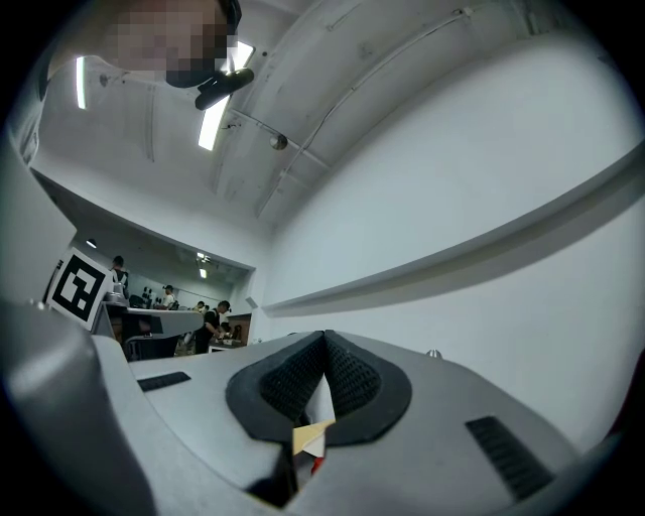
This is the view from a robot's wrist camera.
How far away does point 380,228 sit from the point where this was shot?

35.9 in.

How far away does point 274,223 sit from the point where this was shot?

120.8 in.

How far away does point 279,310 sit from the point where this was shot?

80.8 in.

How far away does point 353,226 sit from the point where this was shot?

44.6 in.

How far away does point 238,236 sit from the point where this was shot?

100.7 in.

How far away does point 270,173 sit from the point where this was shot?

88.1 in.

